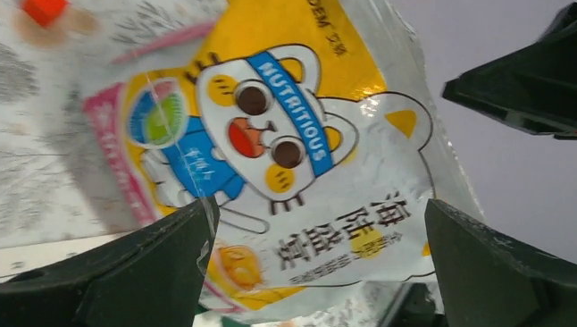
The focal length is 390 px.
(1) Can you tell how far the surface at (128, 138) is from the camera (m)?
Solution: 0.299
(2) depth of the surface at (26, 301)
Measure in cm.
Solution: 6.0
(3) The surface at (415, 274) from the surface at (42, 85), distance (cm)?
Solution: 36.6
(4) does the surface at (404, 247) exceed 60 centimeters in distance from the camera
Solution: Nope.
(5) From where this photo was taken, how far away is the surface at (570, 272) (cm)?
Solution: 7.3
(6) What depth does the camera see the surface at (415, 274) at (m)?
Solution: 0.282
